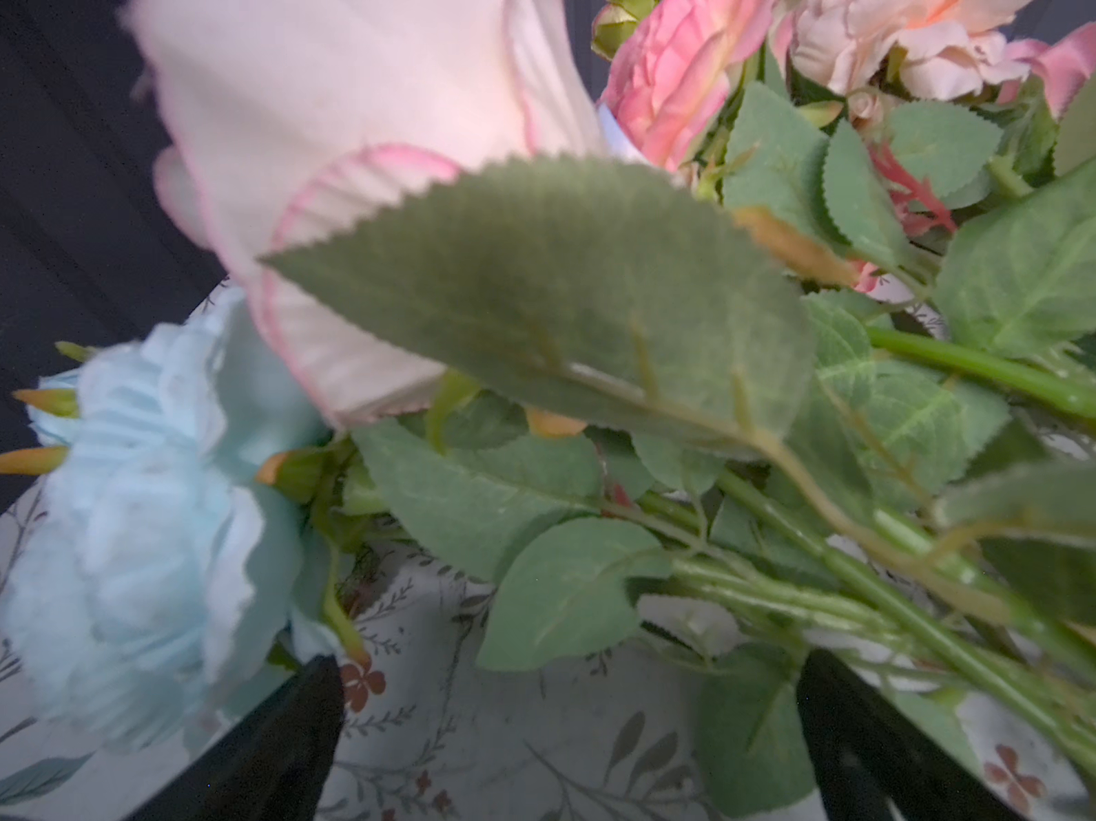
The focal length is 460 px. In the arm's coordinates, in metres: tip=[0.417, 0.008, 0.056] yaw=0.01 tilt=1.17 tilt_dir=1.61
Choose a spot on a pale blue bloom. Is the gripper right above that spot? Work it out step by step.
Pale blue bloom: pixel (167, 572)
Going straight down, the gripper lands at: (575, 720)
Offset right in the image ≈ -0.063 m
Offset up in the image ≈ 0.010 m
Image right, in the arm's axes = (cos(yaw), sin(yaw)) = (cos(0.01), sin(0.01)) = (1.000, 0.010)
Image up, in the arm's axes = (-sin(yaw), cos(yaw)) = (-0.010, 1.000)
Move = offset right · image right + offset up · image up = -0.063 · (1.000, 0.010) + 0.010 · (-0.010, 1.000) = (-0.063, 0.009) m
New position = tip + move = (0.417, 0.008) + (-0.063, 0.009) = (0.354, 0.017) m
Distance to move = √((-0.063)² + 0.009²) = 0.064 m
Lined up (within 0.02 m)? 0.064 ≥ 0.02, so no
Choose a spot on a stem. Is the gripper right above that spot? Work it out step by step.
Stem: pixel (1086, 402)
Going straight down, the gripper lands at: (575, 720)
Offset right in the image ≈ 0.110 m
Offset up in the image ≈ 0.041 m
Image right, in the arm's axes = (cos(yaw), sin(yaw)) = (cos(0.01), sin(0.01)) = (1.000, 0.010)
Image up, in the arm's axes = (-sin(yaw), cos(yaw)) = (-0.010, 1.000)
Move = offset right · image right + offset up · image up = 0.110 · (1.000, 0.010) + 0.041 · (-0.010, 1.000) = (0.110, 0.042) m
New position = tip + move = (0.417, 0.008) + (0.110, 0.042) = (0.527, 0.050) m
Distance to move = √(0.110² + 0.042²) = 0.118 m
Lined up (within 0.02 m)? 0.118 ≥ 0.02, so no
